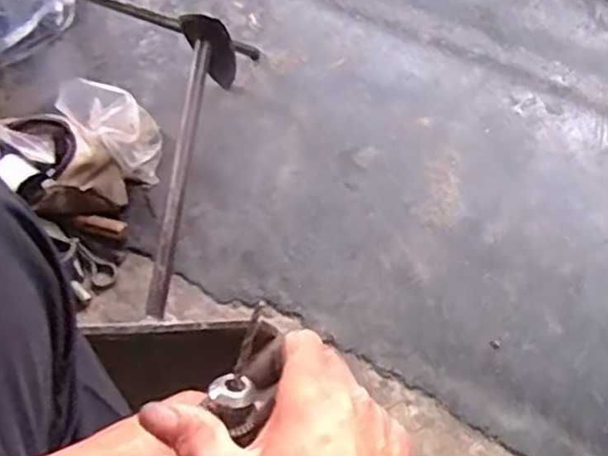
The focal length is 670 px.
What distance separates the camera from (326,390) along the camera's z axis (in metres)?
0.340

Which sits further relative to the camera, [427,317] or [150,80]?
[150,80]

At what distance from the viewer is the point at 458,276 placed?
74.8 centimetres

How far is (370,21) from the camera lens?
0.889m

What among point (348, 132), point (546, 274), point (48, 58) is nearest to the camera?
point (546, 274)

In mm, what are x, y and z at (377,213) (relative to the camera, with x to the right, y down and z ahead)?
(87, -17, 776)

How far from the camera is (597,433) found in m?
0.676

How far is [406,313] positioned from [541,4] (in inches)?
18.31

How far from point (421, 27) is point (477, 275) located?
13.91 inches

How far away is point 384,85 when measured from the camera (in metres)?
0.844

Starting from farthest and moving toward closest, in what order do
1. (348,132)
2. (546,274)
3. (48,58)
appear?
(48,58), (348,132), (546,274)

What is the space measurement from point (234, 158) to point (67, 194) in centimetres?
17.8

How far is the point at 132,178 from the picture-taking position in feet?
2.713

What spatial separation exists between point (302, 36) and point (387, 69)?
4.89 inches

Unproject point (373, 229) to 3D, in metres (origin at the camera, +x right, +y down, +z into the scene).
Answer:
(0.082, 0.001, 0.770)

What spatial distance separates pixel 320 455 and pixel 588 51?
2.285ft

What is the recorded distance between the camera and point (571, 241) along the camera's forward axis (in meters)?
0.740

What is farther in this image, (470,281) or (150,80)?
(150,80)

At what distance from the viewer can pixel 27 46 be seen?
2.963ft

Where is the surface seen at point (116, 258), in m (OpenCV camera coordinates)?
(-0.196, 0.028, 0.806)

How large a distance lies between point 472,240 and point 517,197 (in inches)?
3.00

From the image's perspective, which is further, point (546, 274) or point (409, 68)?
point (409, 68)

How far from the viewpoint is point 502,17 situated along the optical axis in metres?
0.862
